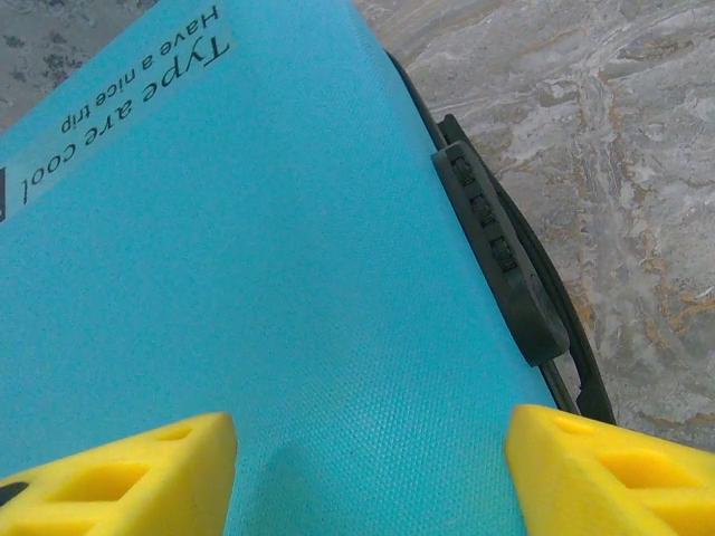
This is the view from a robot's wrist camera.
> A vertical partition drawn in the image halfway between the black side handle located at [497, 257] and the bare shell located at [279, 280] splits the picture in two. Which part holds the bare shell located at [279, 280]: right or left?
Left.
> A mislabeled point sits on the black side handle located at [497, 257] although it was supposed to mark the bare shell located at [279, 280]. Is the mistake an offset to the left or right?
Right.
